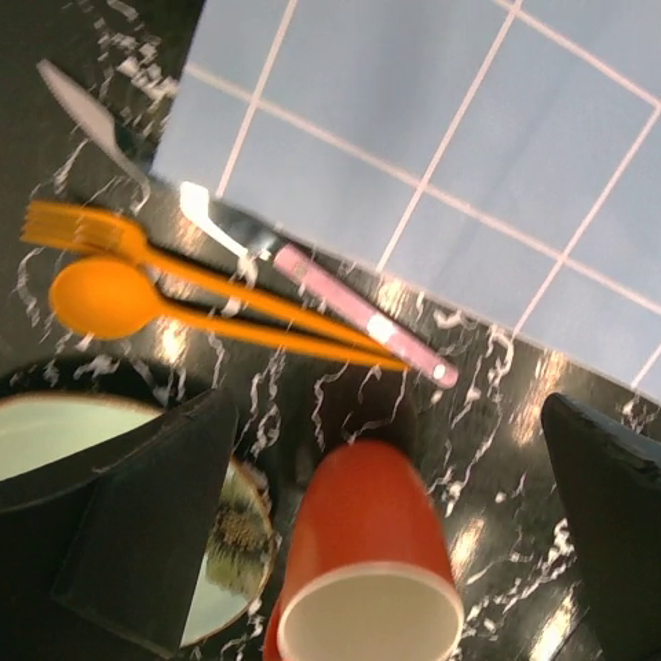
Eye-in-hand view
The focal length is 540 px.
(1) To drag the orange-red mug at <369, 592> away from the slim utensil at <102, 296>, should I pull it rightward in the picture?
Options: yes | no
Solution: yes
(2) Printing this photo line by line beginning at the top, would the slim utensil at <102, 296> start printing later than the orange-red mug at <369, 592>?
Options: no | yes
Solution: no
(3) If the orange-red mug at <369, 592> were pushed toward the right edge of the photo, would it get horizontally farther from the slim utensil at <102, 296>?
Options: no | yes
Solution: yes
